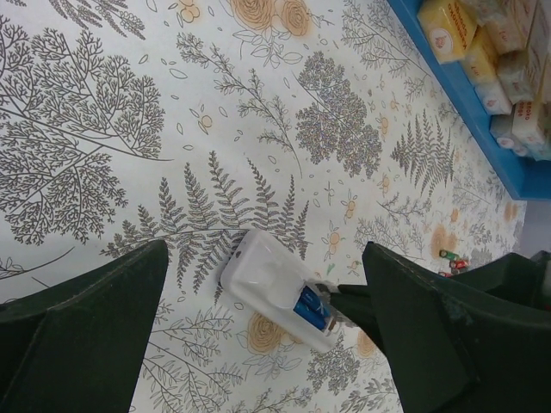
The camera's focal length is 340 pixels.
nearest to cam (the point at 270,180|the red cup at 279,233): not in the image
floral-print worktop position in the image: 104,103
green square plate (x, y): not in the image
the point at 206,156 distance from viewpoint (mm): 216
